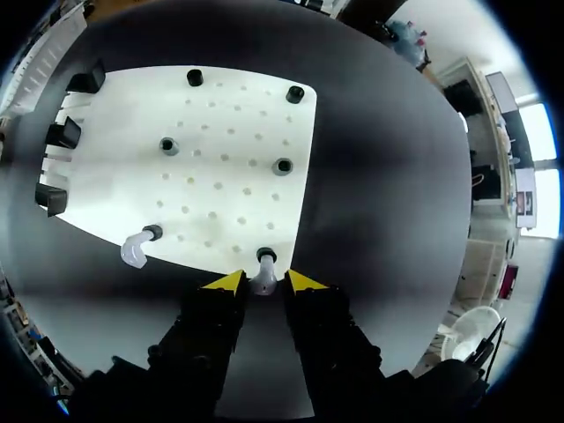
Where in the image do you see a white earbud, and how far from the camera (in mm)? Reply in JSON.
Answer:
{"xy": [262, 282], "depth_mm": 96}

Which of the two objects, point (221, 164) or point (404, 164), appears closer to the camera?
point (221, 164)

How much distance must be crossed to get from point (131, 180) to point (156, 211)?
0.107 ft

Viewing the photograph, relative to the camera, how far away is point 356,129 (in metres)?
0.149

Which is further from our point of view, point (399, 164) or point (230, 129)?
point (399, 164)

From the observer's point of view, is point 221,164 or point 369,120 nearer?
point 221,164

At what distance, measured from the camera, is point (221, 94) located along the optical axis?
0.122 meters

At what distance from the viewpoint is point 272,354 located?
13.4cm

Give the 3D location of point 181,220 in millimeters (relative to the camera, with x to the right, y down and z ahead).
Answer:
(-62, 10, 117)

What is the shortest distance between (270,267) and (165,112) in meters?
0.136

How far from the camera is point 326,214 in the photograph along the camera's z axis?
14.2 cm

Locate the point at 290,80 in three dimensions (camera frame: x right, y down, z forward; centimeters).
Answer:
(1.7, -11.1, 13.8)

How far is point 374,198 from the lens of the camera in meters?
0.151

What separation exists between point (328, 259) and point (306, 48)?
0.685 ft

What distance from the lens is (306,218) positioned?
139 millimetres

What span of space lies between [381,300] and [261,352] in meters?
0.133

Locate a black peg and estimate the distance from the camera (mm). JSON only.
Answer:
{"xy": [264, 252], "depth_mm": 121}

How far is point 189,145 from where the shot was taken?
0.118 meters

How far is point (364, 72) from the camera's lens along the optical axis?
0.155 metres
